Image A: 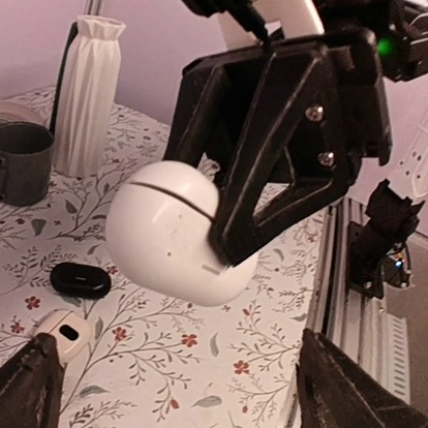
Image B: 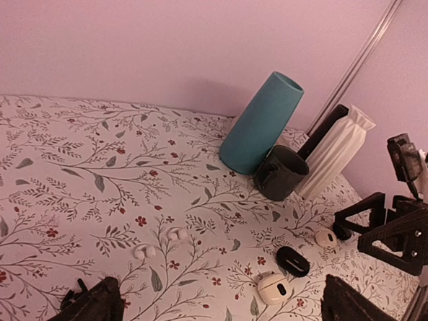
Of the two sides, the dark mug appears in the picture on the right.
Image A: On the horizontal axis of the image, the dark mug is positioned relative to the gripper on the left.
